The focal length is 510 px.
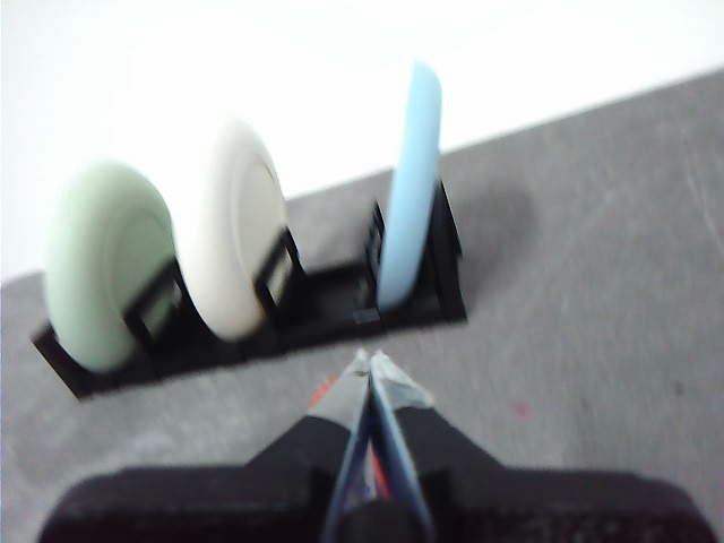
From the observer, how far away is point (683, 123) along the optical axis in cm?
58.2

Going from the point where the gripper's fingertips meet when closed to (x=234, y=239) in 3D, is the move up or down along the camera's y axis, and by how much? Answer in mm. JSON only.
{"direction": "up", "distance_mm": 50}

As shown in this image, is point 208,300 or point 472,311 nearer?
point 208,300

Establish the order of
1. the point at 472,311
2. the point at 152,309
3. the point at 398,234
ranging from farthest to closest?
the point at 152,309 > the point at 472,311 > the point at 398,234

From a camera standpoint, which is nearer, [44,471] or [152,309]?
[44,471]

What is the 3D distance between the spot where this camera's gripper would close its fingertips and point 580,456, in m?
0.202

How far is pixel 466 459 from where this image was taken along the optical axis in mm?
82

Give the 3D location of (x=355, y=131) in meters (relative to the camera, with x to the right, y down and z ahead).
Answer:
(-0.022, -0.202, 0.745)

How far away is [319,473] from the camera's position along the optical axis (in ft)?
0.215

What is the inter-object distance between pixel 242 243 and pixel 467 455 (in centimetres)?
35.1

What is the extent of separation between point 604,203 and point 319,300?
11.53 inches

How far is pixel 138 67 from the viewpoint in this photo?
72.5 cm

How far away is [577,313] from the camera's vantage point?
37.6 cm

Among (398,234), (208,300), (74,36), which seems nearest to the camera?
(398,234)

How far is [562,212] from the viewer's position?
1.661 feet

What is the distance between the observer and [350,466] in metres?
0.092

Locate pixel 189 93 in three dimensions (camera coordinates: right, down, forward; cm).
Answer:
(-26.2, -25.5, 73.8)

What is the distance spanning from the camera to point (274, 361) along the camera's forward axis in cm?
45.7

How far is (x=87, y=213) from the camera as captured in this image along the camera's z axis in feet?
1.367

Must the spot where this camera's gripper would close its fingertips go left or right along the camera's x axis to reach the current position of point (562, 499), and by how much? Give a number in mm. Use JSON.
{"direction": "right", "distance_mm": 20}

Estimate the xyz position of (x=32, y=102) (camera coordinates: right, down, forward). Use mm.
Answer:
(-509, -252, 768)

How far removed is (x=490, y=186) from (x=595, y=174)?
11.7cm

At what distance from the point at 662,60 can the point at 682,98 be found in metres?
0.058

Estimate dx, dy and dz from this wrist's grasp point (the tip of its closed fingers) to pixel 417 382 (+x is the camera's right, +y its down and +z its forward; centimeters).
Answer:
(3.4, 5.7, 23.7)

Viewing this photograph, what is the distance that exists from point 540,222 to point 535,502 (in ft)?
1.580

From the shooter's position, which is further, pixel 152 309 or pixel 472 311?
pixel 152 309

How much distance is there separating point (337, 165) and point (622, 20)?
0.418 m
